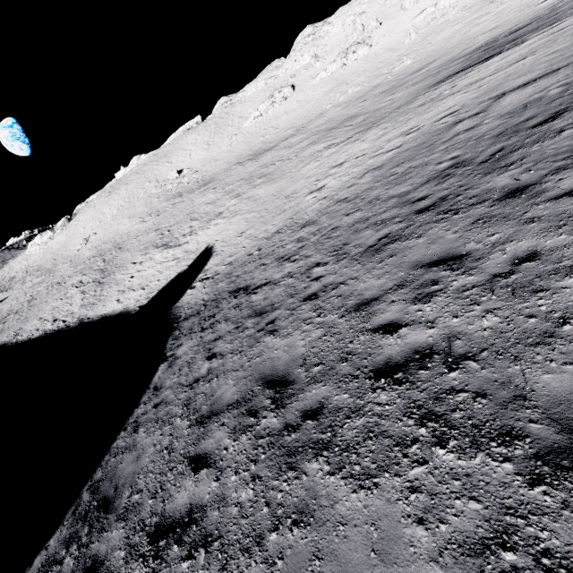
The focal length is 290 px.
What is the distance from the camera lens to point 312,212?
677 inches

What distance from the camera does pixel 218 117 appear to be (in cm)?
6744

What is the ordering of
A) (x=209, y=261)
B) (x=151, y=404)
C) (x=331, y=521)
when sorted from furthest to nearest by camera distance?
(x=209, y=261)
(x=151, y=404)
(x=331, y=521)

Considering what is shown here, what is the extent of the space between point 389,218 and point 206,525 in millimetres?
8927

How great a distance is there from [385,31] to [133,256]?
57437 mm

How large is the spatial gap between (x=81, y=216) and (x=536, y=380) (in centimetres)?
8369

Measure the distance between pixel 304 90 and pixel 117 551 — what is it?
67414mm

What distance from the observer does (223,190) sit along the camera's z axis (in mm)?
38750

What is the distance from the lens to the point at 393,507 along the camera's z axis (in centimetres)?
283

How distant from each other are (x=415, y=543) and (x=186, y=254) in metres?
29.1

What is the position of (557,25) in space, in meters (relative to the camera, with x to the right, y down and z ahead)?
(16.87, -16.25, 17.84)

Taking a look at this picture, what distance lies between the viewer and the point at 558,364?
3.06m

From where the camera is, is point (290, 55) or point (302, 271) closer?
point (302, 271)

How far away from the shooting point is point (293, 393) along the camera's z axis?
5.21 meters

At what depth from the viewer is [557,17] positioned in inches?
822

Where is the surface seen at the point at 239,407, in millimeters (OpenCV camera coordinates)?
(-954, 2463, 5816)

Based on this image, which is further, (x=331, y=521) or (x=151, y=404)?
(x=151, y=404)

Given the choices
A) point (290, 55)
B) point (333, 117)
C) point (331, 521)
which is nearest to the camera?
point (331, 521)

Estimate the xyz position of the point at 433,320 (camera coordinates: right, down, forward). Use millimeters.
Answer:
(2396, 561, 4660)

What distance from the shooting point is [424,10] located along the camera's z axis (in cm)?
4591

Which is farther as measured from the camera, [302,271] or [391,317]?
[302,271]

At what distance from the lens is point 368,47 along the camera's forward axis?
50938 millimetres

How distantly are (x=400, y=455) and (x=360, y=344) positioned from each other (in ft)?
7.33
